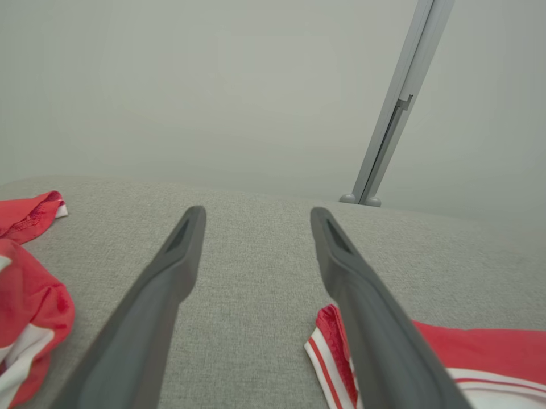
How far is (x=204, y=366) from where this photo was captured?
7.16 inches

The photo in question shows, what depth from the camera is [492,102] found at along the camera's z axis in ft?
2.006

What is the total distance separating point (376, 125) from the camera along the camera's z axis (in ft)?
2.102

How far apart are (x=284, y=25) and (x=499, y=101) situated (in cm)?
50.4

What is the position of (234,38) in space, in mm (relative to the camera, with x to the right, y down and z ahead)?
(-78, -332, 543)

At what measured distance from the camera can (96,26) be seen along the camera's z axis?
0.524 m

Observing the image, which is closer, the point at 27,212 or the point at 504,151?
the point at 27,212

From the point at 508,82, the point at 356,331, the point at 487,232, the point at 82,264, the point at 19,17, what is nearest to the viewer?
the point at 356,331

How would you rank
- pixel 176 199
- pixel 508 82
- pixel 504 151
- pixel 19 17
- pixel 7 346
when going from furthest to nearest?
pixel 504 151 > pixel 508 82 > pixel 19 17 > pixel 176 199 > pixel 7 346

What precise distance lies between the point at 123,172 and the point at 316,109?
1.625 ft

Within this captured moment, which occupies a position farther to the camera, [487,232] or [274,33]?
[274,33]

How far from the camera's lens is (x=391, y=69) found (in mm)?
578

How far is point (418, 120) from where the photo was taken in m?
0.635

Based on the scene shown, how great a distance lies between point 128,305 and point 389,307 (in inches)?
2.45

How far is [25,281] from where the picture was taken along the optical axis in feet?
0.542

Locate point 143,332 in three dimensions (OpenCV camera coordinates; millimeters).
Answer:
(-29, 29, 62)

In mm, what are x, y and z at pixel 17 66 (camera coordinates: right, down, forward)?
(-547, -296, 553)

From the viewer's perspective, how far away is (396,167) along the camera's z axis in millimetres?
698

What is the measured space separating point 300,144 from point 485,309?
1.592 ft

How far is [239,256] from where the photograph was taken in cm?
27.4

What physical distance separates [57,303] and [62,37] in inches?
24.09

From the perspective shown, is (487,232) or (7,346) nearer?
(7,346)

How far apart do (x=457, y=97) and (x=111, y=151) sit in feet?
2.648
